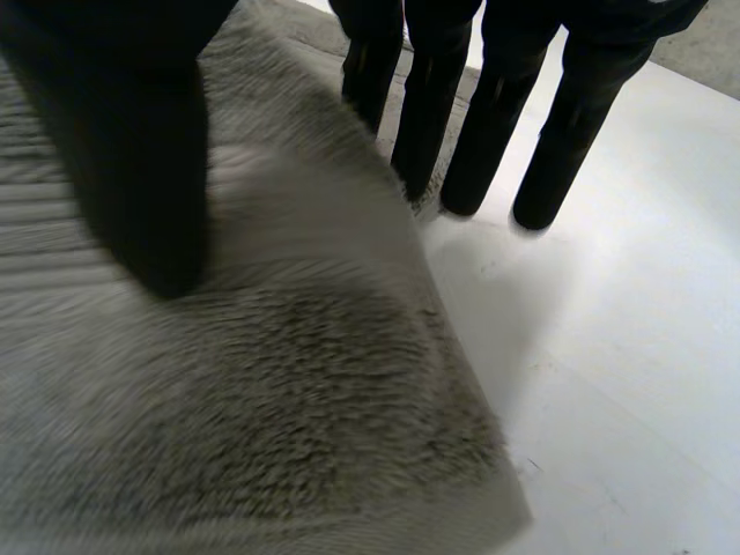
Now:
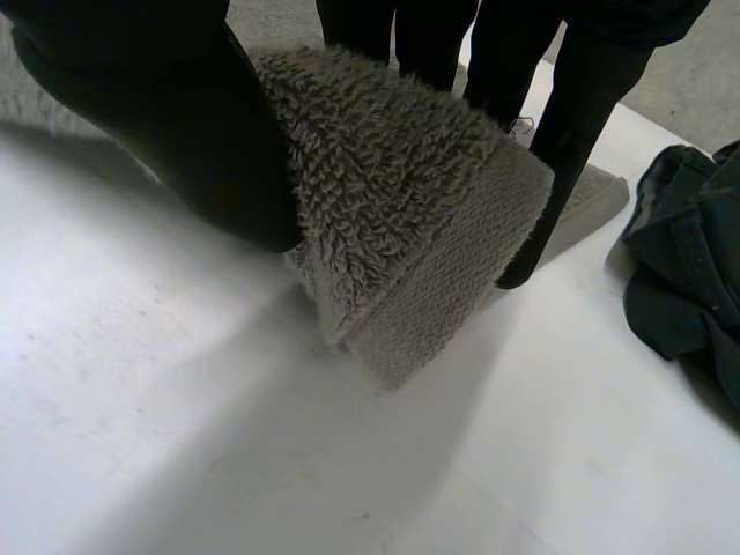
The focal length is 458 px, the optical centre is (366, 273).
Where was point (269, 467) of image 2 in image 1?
[573, 490]
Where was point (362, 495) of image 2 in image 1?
[671, 528]
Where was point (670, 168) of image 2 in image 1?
out of view
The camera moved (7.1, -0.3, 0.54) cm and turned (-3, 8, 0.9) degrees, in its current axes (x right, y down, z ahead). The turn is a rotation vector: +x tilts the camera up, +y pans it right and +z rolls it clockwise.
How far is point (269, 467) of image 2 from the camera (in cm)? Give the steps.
Match in image 1: (573, 490)
Lens distortion: small
Corrected for the turn = (573, 490) rotated by (3, -8, -0.9) degrees = (499, 449)
Shift in x = 499 − 269 = 230 px
Pixels from centre = 499 − 366 = 133 px
Depth = (focal length × move right − pixels from centre × move ahead) / shift = (458 × 7.1 − 133 × 0.54) / 230 = (3251.8 − 71.82) / 230 = 3179.98 / 230 = 13.8 cm
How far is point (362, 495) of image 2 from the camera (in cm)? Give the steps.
Match in image 1: (671, 528)
Lens distortion: small
Corrected for the turn = (671, 528) rotated by (3, -8, -0.9) degrees = (583, 476)
Shift in x = 583 − 362 = 221 px
Pixels from centre = 583 − 366 = 217 px
Depth = (focal length × move right − pixels from centre × move ahead) / shift = (458 × 7.1 − 217 × 0.54) / 221 = (3251.8 − 117.18) / 221 = 3134.62 / 221 = 14.2 cm
